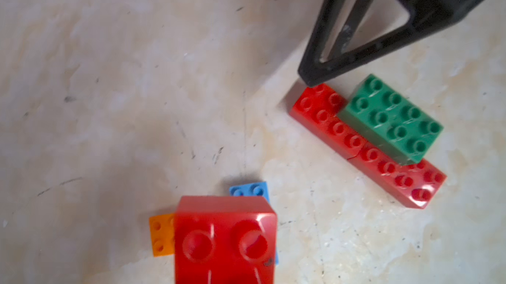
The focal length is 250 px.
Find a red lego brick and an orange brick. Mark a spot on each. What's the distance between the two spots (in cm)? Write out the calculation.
Red lego brick: pixel (224, 262), depth ≈ 7.3 cm
Orange brick: pixel (162, 235), depth ≈ 20.5 cm
Difference in the image plane ≈ 5.4 cm
Depth difference = 20.5 − 7.3 = 13.2 cm
Straight-line distance = √(difference in the image plane² + depth difference²) = √(5.4² + 13.2²) = 14.3 cm
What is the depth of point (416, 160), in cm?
18.1
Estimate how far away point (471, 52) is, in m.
0.214
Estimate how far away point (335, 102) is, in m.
0.203
